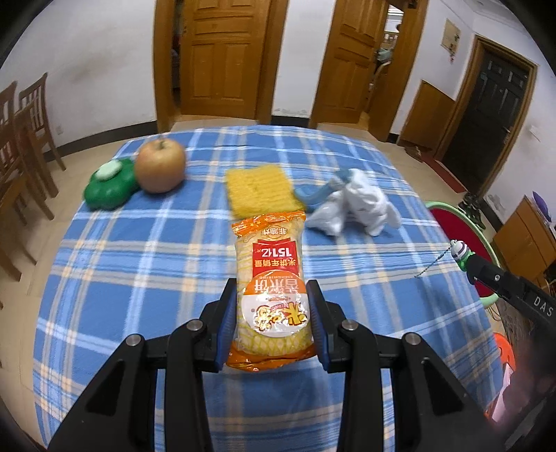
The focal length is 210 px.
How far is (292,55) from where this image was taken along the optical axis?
1.248m

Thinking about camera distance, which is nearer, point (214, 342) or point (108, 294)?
point (214, 342)

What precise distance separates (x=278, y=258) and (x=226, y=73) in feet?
6.628

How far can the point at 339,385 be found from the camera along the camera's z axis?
4.99 inches

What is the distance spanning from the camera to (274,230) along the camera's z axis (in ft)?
0.428

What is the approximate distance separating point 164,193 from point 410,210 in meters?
0.356

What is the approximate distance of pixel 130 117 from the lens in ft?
4.286

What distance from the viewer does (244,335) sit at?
0.094 metres

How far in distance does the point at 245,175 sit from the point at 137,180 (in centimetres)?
13.6

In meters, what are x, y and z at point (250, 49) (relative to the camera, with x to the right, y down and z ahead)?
(-0.211, -1.520, 1.314)

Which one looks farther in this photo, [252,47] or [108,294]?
[252,47]

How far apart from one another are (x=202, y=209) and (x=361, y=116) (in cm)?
303.2

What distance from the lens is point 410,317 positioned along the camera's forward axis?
17.0cm

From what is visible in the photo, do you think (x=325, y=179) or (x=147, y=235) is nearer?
(x=147, y=235)

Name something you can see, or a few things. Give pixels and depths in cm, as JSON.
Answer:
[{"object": "green flower-shaped case", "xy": [109, 186], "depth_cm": 20.2}, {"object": "yellow sponge cloth", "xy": [259, 188], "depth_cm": 24.2}, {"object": "blue plaid tablecloth", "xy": [139, 261], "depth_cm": 17.3}, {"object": "crumpled white tissue wad", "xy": [354, 205], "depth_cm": 20.8}, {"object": "apple", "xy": [160, 165], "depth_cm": 20.5}]

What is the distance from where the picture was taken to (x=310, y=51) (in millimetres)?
1228

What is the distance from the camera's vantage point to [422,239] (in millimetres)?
248

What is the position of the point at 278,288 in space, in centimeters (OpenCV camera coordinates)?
(0.2, 2.9, 10.6)
